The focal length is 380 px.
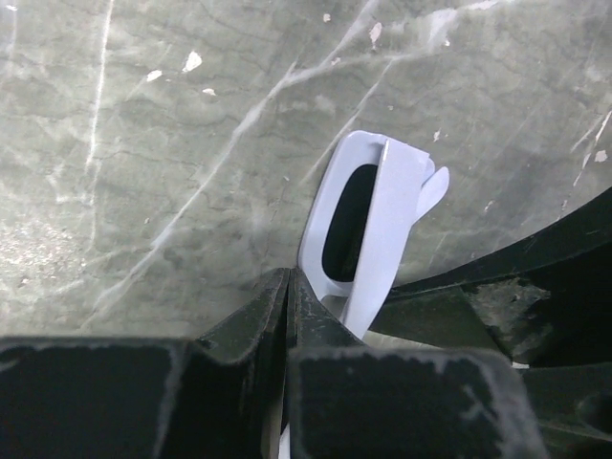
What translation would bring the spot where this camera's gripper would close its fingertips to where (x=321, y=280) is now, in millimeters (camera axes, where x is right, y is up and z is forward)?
(6, -1, 5)

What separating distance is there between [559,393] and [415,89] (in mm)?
114

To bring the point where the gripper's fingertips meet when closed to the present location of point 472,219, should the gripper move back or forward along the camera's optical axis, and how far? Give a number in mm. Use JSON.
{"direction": "forward", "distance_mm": 28}

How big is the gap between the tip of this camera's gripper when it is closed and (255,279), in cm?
2.1

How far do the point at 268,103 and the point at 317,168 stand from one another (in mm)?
30

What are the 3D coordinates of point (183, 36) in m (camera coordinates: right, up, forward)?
(-0.039, 0.062, 0.118)

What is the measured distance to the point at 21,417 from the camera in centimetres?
2.9

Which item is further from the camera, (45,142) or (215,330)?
(45,142)

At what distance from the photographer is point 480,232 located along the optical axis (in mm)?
181

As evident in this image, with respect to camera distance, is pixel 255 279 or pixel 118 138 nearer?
pixel 118 138

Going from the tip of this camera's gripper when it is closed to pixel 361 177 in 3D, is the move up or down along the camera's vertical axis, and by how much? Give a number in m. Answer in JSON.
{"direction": "up", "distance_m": 0.040}

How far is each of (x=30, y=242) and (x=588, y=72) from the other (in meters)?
0.244

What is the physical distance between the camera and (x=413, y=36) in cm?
14.3

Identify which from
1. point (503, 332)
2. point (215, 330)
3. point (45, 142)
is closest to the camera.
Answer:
point (215, 330)

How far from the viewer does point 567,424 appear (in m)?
0.089

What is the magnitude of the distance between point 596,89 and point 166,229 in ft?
0.684

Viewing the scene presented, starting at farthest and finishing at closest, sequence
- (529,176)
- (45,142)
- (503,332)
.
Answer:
(529,176), (503,332), (45,142)

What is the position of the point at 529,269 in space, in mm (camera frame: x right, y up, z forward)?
(71, -12, 118)

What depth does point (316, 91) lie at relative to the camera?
0.449ft

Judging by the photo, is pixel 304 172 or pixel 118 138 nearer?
pixel 118 138

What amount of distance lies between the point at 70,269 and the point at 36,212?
2.1 cm

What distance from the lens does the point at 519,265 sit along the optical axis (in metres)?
0.121

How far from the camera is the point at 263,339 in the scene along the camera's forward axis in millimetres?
79

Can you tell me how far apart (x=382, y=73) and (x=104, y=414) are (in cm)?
14.4

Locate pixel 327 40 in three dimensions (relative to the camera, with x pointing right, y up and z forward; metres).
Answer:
(0.008, 0.068, 0.133)

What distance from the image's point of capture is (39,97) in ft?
0.363

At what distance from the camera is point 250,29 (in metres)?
0.124
